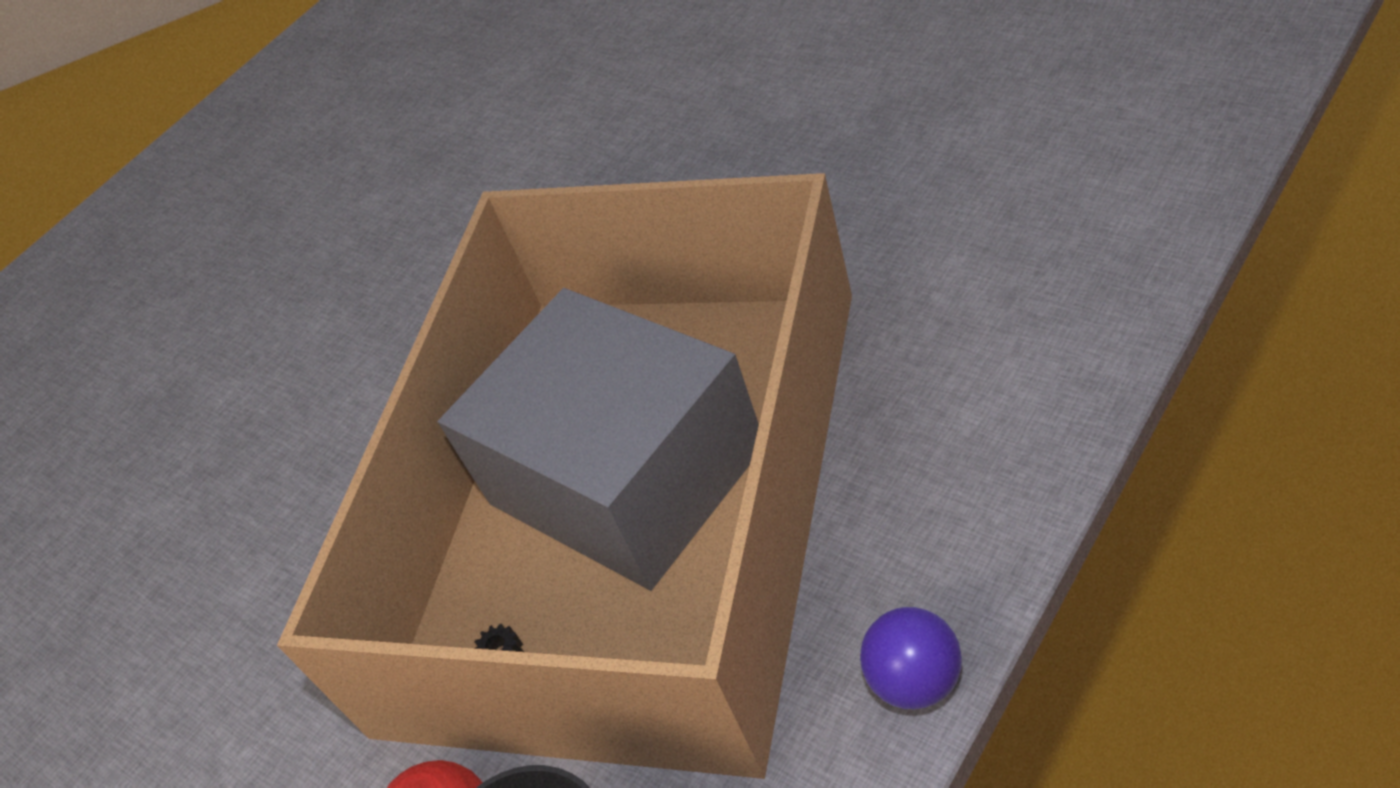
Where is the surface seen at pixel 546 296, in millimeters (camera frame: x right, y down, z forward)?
(-123, -78, 1015)

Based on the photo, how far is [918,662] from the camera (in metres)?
0.689

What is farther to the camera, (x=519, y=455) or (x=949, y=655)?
(x=519, y=455)

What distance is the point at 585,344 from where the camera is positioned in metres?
0.844

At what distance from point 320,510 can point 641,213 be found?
32.4 cm

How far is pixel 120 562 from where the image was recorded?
96.0 cm

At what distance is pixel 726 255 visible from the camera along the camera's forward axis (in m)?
0.936

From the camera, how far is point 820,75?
1139 millimetres

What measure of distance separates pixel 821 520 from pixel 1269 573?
1.055 m

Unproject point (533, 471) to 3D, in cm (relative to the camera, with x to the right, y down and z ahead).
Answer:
(-10.3, 4.8, 78.6)

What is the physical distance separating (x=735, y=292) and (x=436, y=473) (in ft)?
0.865

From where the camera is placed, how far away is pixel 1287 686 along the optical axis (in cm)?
154.1

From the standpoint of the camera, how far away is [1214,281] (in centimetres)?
87.6

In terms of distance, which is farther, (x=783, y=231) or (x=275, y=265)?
(x=275, y=265)

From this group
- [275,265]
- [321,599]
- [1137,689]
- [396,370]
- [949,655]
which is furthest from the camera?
[1137,689]

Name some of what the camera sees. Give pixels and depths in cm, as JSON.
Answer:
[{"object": "ball", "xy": [910, 658], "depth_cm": 69.0}]

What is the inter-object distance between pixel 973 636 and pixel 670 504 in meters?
0.202

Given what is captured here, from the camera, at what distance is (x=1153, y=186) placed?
0.949 metres
